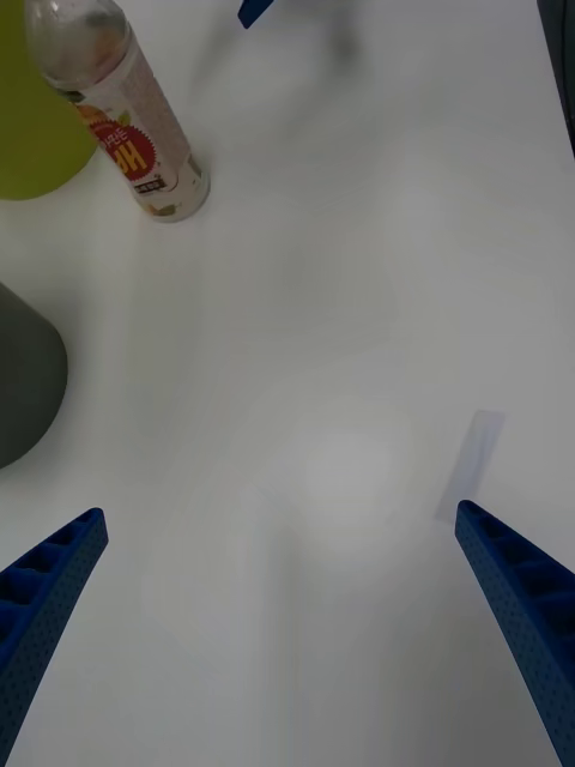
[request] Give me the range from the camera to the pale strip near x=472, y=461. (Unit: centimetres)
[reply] That's 31.7 cm.
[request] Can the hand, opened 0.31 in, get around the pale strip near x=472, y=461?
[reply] no
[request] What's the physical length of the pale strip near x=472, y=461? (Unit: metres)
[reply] It comes to about 0.083 m.
